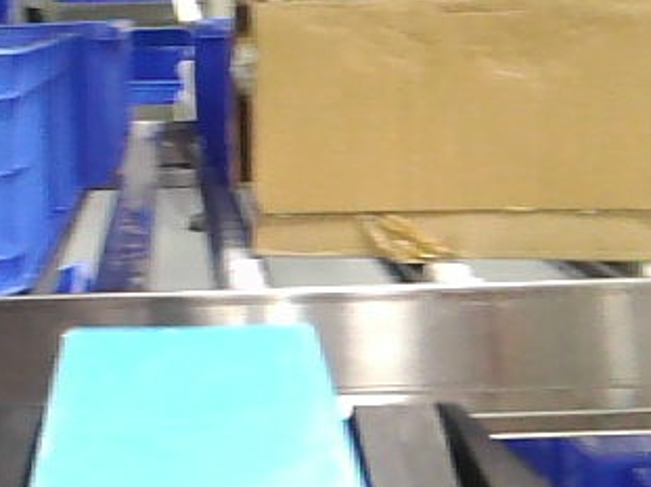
> How far away does the light blue block at (195, 433) sit from the point where this was shot (meters)? Tell me briefly. (Use "None" if it's out of view.)
0.098 m from the camera.
